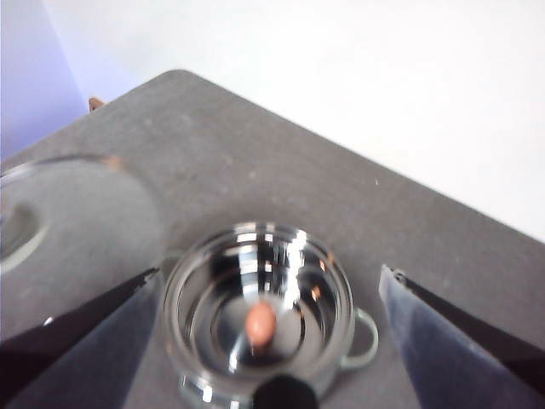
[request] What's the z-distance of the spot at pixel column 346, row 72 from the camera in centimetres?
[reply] Roughly 74.4 centimeters
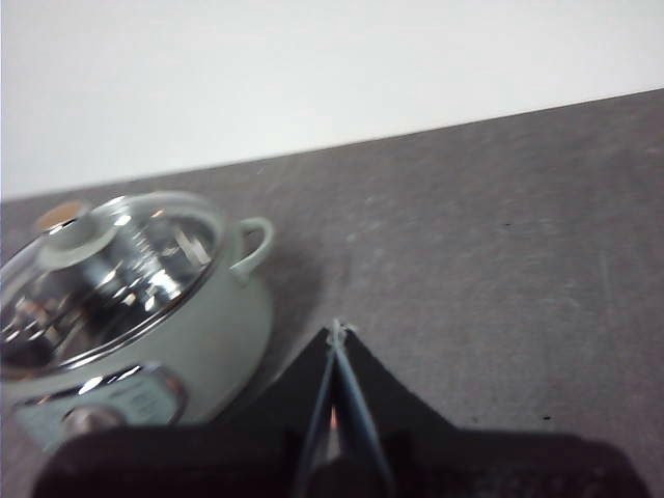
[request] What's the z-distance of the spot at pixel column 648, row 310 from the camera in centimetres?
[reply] Roughly 40.1 centimeters
